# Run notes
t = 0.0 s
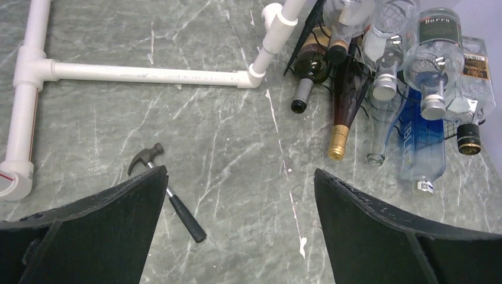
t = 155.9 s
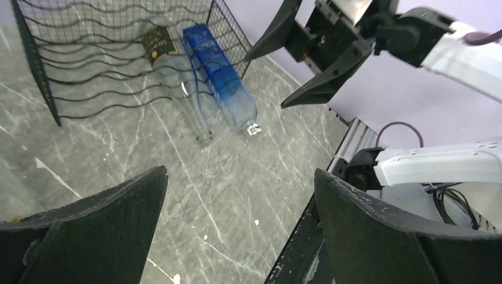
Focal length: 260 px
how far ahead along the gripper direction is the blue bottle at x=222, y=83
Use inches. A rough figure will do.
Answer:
15 in.
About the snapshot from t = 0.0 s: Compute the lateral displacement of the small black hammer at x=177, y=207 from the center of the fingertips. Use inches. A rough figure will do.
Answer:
Left: 4 in.
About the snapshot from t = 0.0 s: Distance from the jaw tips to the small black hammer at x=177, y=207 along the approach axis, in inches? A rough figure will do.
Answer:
3 in.
